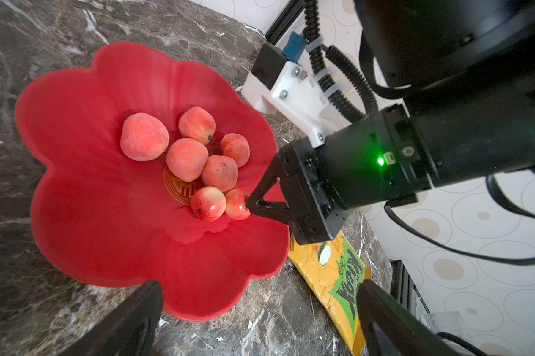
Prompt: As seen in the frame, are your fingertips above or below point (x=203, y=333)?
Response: above

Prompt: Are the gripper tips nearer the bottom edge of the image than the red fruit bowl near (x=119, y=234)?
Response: yes

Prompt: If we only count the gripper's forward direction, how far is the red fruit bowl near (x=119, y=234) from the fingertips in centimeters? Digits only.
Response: 5.8

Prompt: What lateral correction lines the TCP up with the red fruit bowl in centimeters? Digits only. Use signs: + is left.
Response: 10.8

